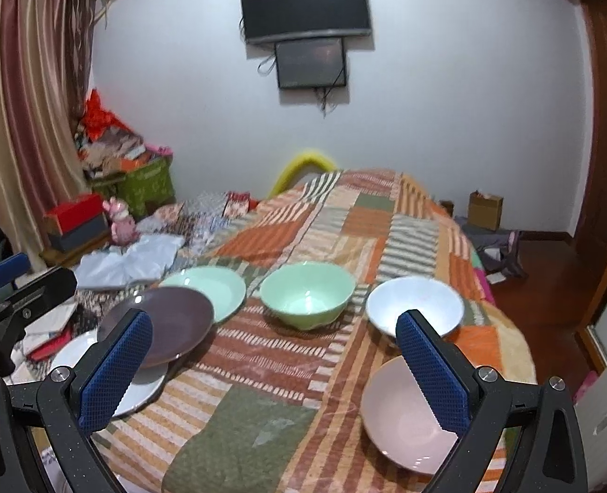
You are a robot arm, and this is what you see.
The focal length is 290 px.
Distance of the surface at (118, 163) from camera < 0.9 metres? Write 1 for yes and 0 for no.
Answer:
0
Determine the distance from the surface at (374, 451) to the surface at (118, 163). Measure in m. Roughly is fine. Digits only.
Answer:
1.7
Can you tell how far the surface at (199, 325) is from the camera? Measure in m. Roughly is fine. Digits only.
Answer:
0.4
